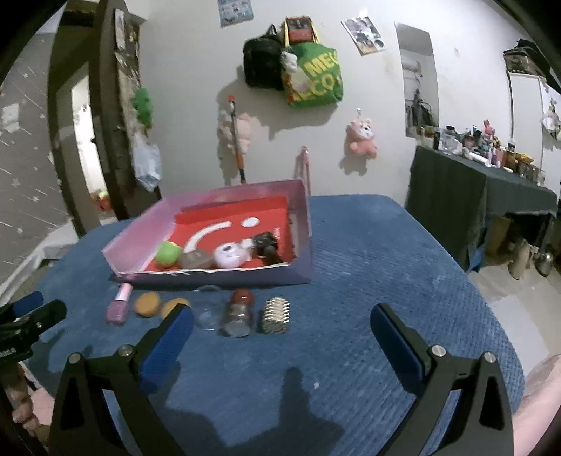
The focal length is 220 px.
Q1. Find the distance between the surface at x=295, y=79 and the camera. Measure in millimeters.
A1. 869

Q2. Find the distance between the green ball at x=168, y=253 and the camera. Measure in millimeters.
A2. 304

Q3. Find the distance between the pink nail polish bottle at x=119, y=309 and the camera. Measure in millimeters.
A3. 219

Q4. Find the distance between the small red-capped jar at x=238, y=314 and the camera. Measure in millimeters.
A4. 201

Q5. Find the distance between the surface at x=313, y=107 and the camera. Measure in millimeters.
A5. 1087

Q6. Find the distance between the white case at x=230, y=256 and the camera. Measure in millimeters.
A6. 289

